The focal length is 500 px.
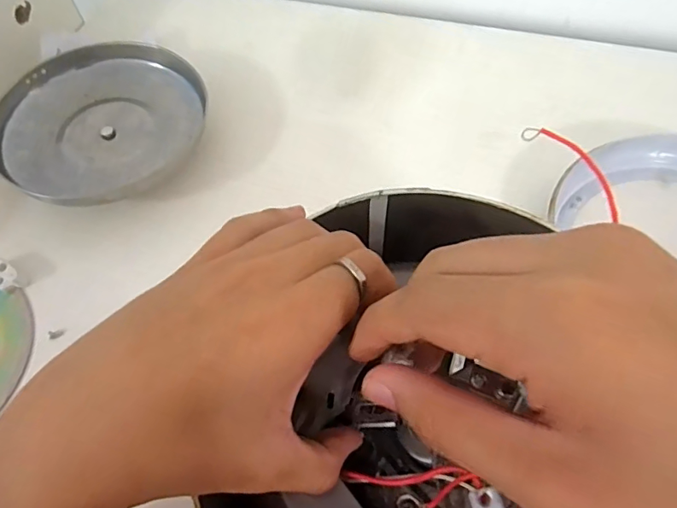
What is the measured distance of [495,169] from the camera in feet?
1.488

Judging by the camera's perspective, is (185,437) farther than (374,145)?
No

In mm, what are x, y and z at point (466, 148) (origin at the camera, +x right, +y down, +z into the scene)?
(118, -99, 466)

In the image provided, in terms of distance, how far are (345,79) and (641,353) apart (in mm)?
460

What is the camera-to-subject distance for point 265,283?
0.187m

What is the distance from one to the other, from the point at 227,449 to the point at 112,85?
42.9cm

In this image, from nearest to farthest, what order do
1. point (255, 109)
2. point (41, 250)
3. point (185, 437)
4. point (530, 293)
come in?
point (530, 293) < point (185, 437) < point (41, 250) < point (255, 109)

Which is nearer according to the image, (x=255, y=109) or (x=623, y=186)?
(x=623, y=186)

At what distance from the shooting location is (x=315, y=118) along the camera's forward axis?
0.492m

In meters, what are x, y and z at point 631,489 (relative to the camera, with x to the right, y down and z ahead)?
(0.068, 0.055, 0.122)

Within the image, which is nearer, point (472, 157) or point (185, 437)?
point (185, 437)

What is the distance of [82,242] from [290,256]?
30.0 centimetres

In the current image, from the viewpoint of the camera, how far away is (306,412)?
0.794 feet

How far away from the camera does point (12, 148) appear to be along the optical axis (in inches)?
16.76

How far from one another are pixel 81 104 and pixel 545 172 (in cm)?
44.0

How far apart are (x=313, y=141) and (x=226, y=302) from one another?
0.321 m

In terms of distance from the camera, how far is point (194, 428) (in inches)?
6.61

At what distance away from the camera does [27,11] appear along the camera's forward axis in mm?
491

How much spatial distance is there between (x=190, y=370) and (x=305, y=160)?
0.325 m

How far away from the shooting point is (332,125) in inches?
19.26

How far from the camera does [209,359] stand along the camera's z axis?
17.0cm

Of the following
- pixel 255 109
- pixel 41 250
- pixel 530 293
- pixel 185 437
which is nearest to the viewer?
pixel 530 293

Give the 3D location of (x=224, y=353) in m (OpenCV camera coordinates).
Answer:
(-0.040, 0.034, 0.172)
